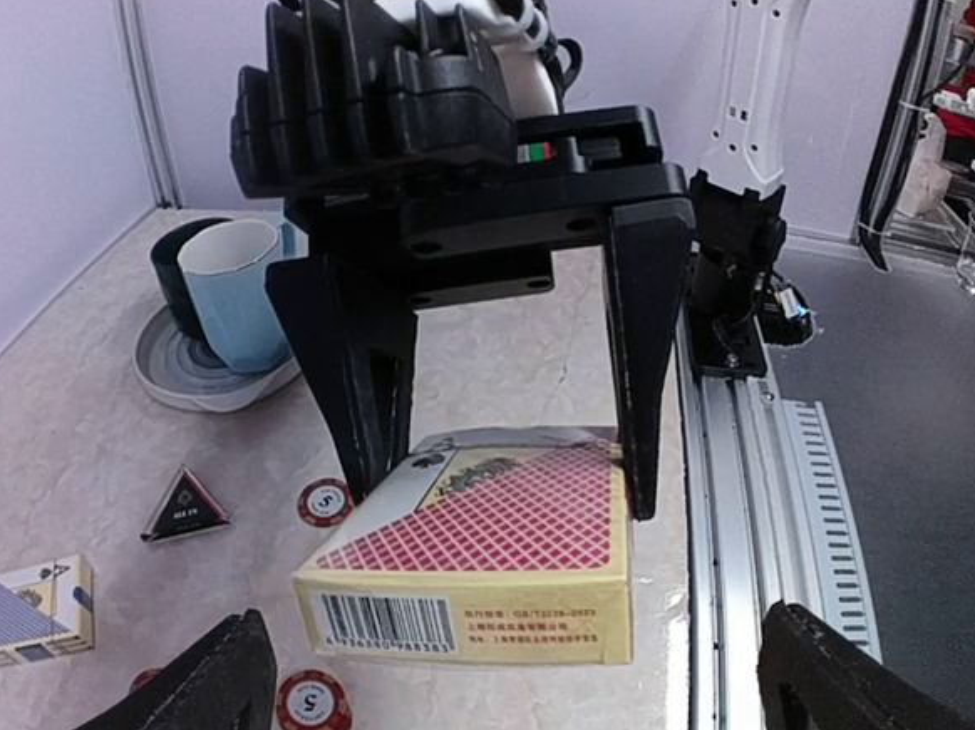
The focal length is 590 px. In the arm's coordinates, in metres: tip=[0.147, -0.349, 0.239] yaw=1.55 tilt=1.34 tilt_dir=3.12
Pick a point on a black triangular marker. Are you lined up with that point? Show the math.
Black triangular marker: pixel (186, 511)
Spot straight below the gripper: (513, 652)
Gap right in the picture ≈ -0.226 m
Gap up in the picture ≈ 0.179 m
Picture right, in the arm's axes = (cos(yaw), sin(yaw)) = (cos(1.55), sin(1.55)) = (0.021, 1.000)
Picture up, in the arm's axes = (-sin(yaw), cos(yaw)) = (-1.000, 0.021)
Move = gap right · picture right + gap up · picture up = -0.226 · (0.021, 1.000) + 0.179 · (-1.000, 0.021) = (-0.184, -0.222) m
Goal = tip + move = (0.147, -0.349) + (-0.184, -0.222) = (-0.037, -0.571) m
Distance to move = √((-0.184)² + (-0.222)²) = 0.288 m
Lined up (within 0.02 m)? 0.288 ≥ 0.02, so no
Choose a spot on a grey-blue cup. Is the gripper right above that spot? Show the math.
Grey-blue cup: pixel (226, 257)
Spot straight below the gripper: (513, 652)
Gap right in the picture ≈ -0.217 m
Gap up in the picture ≈ 0.344 m
Picture right, in the arm's axes = (cos(yaw), sin(yaw)) = (cos(1.55), sin(1.55)) = (0.021, 1.000)
Picture up, in the arm's axes = (-sin(yaw), cos(yaw)) = (-1.000, 0.021)
Move = gap right · picture right + gap up · picture up = -0.217 · (0.021, 1.000) + 0.344 · (-1.000, 0.021) = (-0.349, -0.210) m
Goal = tip + move = (0.147, -0.349) + (-0.349, -0.210) = (-0.202, -0.559) m
Distance to move = √((-0.349)² + (-0.210)²) = 0.407 m
Lined up (within 0.02 m)? 0.407 ≥ 0.02, so no
